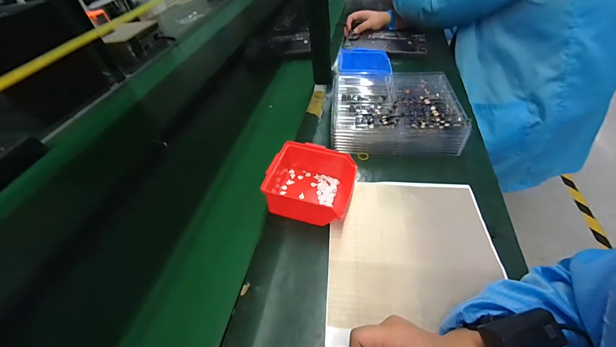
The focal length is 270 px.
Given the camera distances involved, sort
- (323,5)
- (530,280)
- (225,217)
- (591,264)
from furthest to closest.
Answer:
1. (323,5)
2. (225,217)
3. (530,280)
4. (591,264)

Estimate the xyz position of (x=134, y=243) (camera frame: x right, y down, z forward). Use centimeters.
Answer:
(-49.8, 20.2, 78.6)

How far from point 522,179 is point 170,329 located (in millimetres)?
1069

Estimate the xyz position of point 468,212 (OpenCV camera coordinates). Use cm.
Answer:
(27.0, 6.5, 45.9)

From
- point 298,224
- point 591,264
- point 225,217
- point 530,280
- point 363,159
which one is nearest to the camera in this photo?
point 591,264

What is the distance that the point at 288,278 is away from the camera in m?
0.395

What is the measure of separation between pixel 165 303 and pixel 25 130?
756 mm

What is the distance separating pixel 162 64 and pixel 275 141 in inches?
30.66

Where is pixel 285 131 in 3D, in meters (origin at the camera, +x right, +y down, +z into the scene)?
(-0.055, -0.104, 0.677)

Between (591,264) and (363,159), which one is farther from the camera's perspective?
(363,159)

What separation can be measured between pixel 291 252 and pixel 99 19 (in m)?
1.263

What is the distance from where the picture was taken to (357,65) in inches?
29.65

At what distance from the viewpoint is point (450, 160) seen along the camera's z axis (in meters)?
0.563

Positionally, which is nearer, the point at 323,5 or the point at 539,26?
the point at 323,5

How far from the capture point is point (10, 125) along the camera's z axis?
0.755m

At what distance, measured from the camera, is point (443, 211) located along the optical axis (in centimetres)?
46.2

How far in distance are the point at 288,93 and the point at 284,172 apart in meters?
0.315

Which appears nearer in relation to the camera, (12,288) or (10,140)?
(12,288)

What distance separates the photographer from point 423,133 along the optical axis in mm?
525

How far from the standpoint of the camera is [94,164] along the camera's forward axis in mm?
733

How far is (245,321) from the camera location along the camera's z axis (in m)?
0.353

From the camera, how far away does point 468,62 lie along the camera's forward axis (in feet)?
2.711

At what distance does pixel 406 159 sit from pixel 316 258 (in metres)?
0.287
